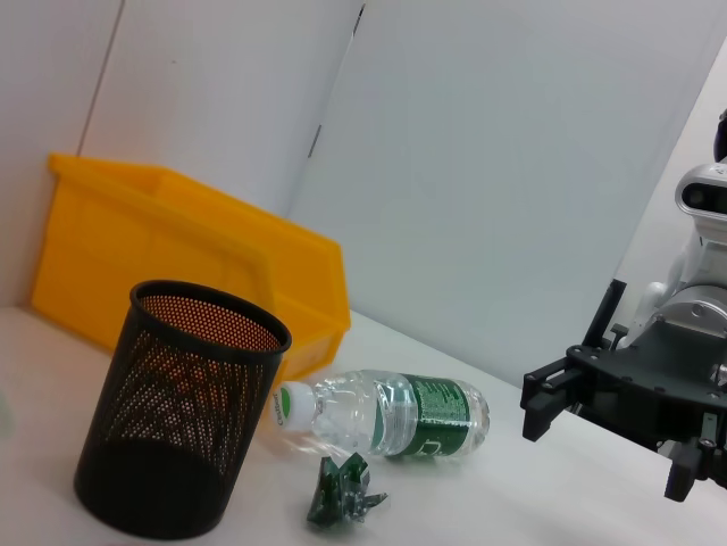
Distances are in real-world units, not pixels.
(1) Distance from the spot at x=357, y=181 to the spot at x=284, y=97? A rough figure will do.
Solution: 15 cm
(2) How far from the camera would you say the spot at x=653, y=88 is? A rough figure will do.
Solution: 75 cm
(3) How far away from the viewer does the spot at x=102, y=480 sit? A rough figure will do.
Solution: 33 cm
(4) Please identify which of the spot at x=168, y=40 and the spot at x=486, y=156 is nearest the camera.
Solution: the spot at x=168, y=40
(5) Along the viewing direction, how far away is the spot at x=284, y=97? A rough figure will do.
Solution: 76 cm
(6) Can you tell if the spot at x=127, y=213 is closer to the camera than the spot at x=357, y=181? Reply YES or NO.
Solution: YES
